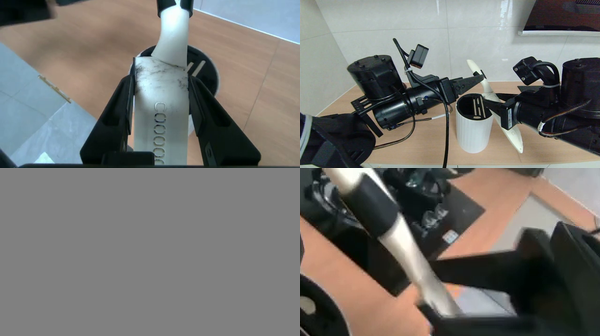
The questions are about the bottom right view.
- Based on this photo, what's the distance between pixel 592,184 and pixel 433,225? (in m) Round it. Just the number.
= 1.44
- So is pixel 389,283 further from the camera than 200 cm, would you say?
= No
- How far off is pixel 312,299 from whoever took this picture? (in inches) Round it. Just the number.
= 11
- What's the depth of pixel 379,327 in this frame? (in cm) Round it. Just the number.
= 57
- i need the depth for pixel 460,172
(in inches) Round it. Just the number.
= 39
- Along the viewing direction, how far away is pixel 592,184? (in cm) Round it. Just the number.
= 200
